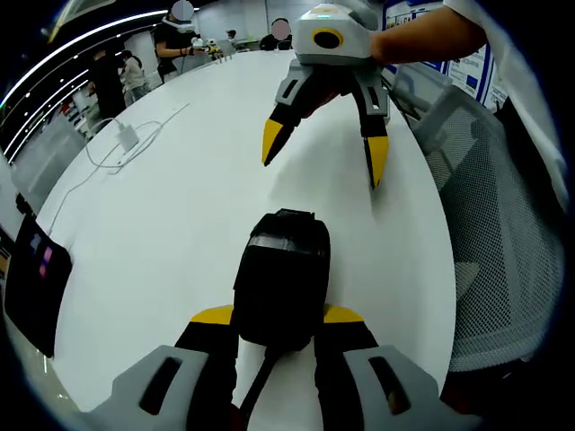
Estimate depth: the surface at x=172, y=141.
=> About 32 centimeters.
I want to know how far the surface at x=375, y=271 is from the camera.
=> About 17 centimeters.
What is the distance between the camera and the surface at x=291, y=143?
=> About 28 centimeters.
